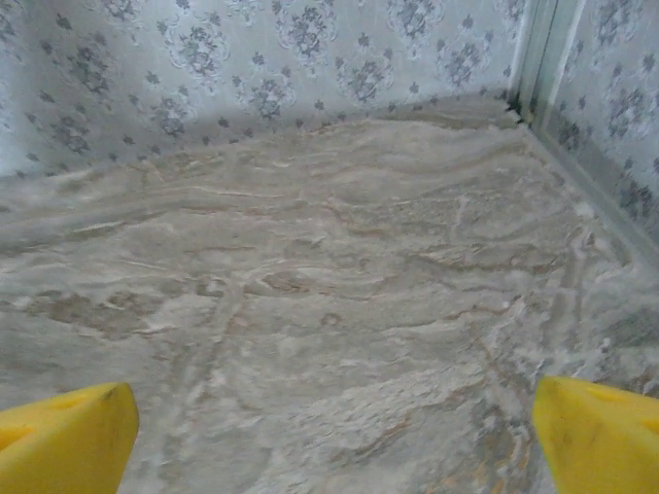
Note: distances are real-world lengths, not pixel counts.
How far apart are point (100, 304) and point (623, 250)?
0.416m

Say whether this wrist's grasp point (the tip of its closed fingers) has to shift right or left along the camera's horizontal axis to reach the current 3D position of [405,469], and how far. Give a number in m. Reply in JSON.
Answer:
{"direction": "right", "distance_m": 0.040}

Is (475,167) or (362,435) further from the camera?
(475,167)

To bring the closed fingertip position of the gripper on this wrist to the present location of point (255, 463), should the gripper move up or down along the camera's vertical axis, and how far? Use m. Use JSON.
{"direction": "down", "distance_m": 0.090}

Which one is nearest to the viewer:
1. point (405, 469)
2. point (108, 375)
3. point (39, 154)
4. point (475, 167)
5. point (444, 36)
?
point (405, 469)

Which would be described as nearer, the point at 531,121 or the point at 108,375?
the point at 108,375

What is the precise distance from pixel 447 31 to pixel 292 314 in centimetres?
35.8

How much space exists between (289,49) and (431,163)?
196 mm

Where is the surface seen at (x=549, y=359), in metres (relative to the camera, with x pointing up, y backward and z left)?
(-0.071, -0.253, -0.139)

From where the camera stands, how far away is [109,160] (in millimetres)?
492

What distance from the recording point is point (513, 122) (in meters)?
0.437

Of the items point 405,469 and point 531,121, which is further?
point 531,121

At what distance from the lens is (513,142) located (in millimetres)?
412

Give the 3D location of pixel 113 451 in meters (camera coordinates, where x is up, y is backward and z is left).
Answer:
(-0.044, -0.086, 0.047)

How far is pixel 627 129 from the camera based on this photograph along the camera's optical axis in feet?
1.228

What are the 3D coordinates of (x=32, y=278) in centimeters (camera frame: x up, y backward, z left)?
(-2.8, -35.7, 26.8)

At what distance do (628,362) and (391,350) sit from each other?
14.5 centimetres

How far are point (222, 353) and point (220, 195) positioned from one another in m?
0.183

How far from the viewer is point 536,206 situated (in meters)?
0.346

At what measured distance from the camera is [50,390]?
27.9cm

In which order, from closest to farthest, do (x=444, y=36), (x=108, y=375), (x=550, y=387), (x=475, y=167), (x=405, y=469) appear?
(x=550, y=387)
(x=405, y=469)
(x=108, y=375)
(x=475, y=167)
(x=444, y=36)

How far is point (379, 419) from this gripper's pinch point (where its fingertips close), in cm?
16.5

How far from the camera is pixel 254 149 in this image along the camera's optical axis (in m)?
0.458

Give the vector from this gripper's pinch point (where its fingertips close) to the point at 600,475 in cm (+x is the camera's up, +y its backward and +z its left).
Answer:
(-0.6, 2.1, -4.8)

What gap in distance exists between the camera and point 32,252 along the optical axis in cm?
38.1

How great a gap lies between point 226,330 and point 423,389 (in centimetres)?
14.5

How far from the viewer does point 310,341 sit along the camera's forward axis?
283mm
